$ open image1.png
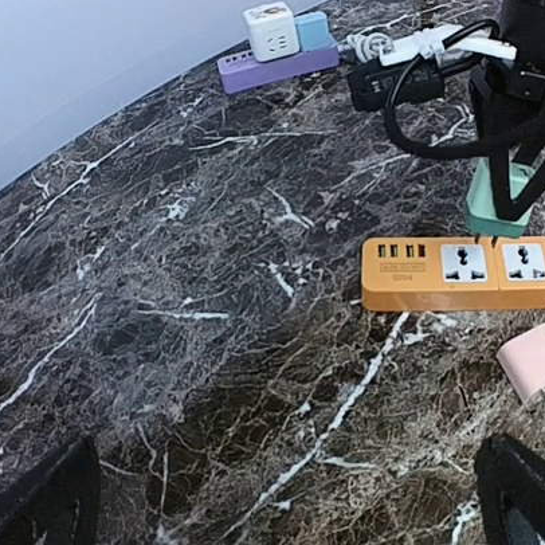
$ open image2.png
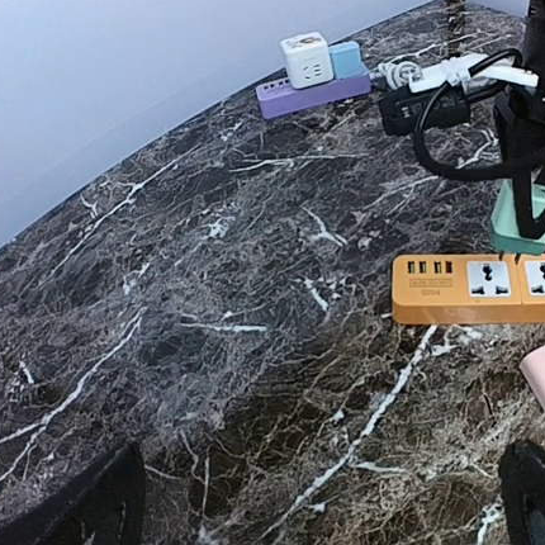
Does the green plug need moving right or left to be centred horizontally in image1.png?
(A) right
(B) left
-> B
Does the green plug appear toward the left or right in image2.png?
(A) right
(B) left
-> A
